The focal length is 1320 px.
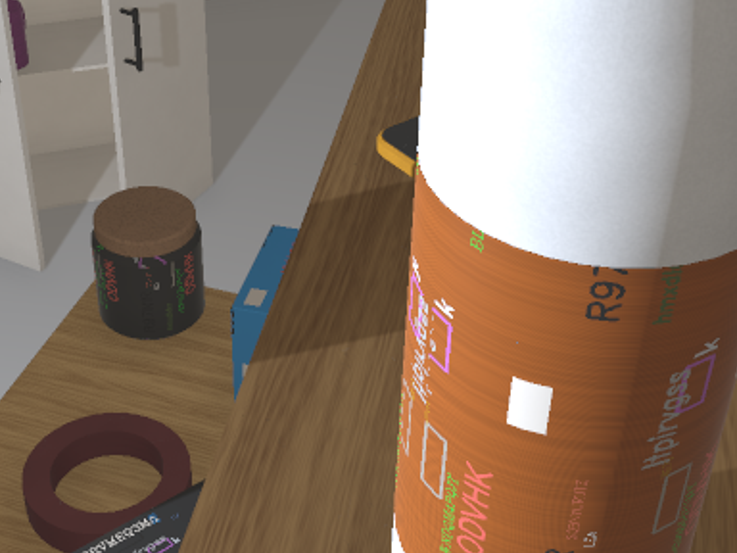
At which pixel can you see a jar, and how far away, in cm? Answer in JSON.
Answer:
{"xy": [148, 262], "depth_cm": 98.4}

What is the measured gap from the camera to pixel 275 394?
0.437 m

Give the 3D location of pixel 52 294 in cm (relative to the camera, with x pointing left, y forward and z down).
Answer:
(56.2, 234.6, 3.3)

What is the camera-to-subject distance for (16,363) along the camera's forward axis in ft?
7.209

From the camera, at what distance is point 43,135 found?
105.24 inches

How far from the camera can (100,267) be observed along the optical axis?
100.0cm

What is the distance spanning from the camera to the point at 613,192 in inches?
9.39

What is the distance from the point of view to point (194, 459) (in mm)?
933

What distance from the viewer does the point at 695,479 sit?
29.9cm

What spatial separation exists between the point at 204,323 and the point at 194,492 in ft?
0.872

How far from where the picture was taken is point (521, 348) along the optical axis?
0.266 meters

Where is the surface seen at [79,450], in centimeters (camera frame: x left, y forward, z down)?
(20.1, 91.8, 12.1)

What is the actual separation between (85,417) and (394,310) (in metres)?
0.507
